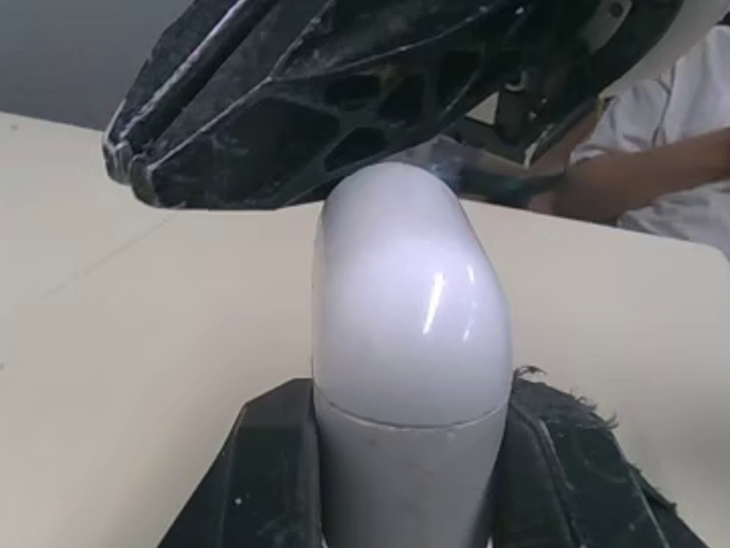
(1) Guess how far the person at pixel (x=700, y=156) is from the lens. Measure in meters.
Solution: 0.966 meters, roughly.
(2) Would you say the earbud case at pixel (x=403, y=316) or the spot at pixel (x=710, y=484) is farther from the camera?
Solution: It would be the spot at pixel (x=710, y=484).
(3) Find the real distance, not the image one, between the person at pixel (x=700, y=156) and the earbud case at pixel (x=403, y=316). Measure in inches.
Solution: Somewhere around 38.6 inches.
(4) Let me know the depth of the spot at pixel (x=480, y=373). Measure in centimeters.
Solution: Somewhere near 7.6 centimeters.
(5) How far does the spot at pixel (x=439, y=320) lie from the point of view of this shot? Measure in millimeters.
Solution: That's 76 millimeters.
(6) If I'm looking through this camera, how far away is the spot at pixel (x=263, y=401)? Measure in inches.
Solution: 3.3 inches or so.
